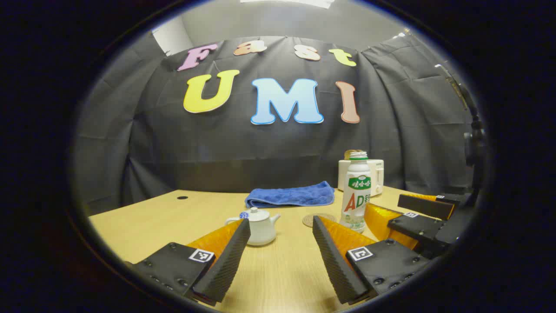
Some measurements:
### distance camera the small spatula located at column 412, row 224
I can't find the small spatula in this picture.

